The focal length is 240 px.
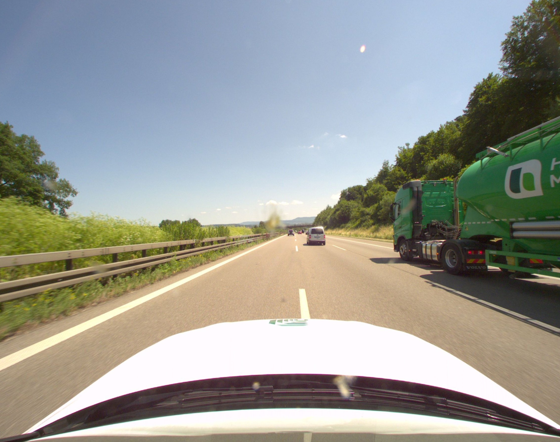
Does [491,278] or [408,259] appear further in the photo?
[408,259]

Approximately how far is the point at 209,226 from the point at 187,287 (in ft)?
31.9

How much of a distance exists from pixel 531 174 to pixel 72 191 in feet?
253

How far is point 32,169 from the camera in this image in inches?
1970

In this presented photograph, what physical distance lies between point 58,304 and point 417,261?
1173cm

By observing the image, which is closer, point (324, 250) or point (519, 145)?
point (519, 145)

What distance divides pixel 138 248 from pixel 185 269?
81.1 inches

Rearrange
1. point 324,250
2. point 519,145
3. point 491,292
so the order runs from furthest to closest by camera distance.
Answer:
1. point 324,250
2. point 519,145
3. point 491,292

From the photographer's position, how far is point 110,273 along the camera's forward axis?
6.12 m

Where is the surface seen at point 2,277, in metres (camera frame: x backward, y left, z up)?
(-4.62, 5.21, -1.06)

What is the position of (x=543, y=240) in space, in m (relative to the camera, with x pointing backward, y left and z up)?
(-5.46, -6.17, -0.45)

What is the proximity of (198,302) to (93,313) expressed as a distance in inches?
73.5

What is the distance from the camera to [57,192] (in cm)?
5479

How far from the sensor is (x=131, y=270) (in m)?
6.96

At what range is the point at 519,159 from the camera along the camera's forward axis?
5632 mm

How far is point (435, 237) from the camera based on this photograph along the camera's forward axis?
975cm

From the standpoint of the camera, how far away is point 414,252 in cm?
1060

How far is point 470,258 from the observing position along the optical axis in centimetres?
703

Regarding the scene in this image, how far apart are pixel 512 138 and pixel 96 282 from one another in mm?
10330

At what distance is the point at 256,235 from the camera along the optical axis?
106 feet

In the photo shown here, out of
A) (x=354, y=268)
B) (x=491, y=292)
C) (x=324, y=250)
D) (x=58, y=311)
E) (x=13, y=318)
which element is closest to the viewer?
(x=13, y=318)

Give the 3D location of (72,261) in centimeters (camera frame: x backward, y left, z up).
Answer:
(-632, 536, -104)

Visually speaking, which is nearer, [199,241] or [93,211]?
[93,211]
